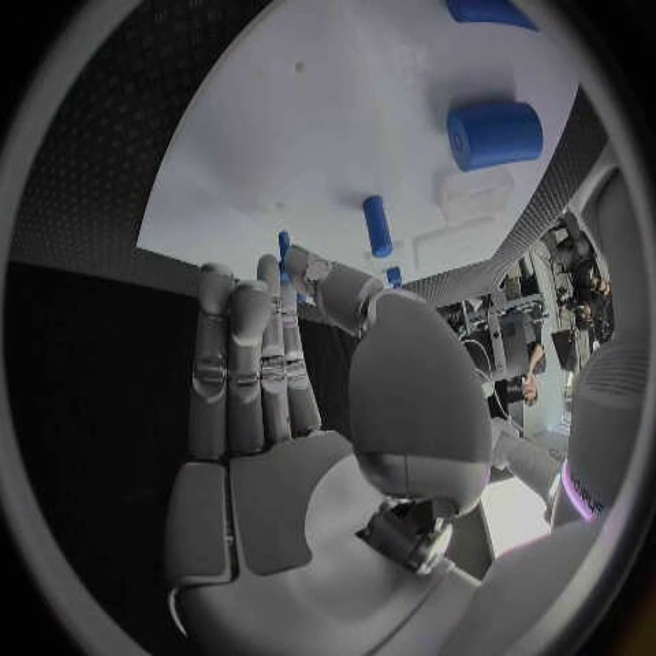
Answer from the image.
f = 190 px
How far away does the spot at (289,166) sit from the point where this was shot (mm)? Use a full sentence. From the lens, the spot at (289,166) is about 103 mm away.
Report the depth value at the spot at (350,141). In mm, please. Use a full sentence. The picture puts the spot at (350,141) at a depth of 92 mm.
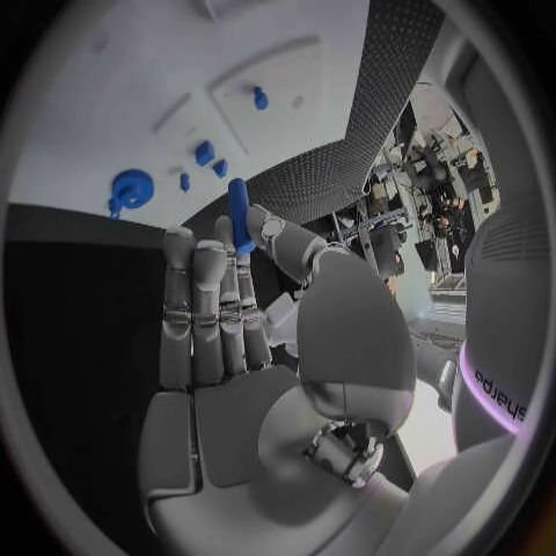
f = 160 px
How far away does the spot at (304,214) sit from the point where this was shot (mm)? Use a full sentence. From the lens, the spot at (304,214) is about 569 mm away.
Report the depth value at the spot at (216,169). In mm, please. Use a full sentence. The picture puts the spot at (216,169) at a depth of 188 mm.
